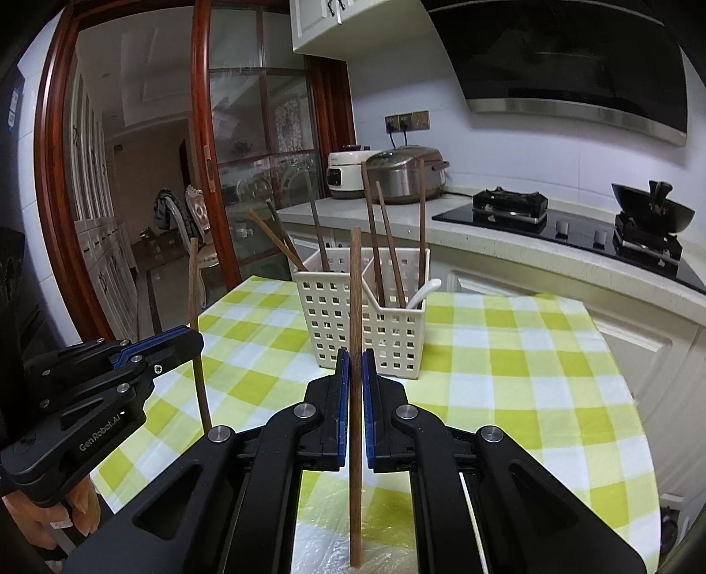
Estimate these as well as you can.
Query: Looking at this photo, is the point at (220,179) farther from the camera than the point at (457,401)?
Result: Yes
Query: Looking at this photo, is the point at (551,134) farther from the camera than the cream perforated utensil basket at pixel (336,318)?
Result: Yes
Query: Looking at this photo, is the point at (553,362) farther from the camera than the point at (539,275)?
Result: No
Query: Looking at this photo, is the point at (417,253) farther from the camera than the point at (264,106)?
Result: No
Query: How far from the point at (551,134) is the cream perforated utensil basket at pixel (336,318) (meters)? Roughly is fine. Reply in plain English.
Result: Looks like 1.05 m.
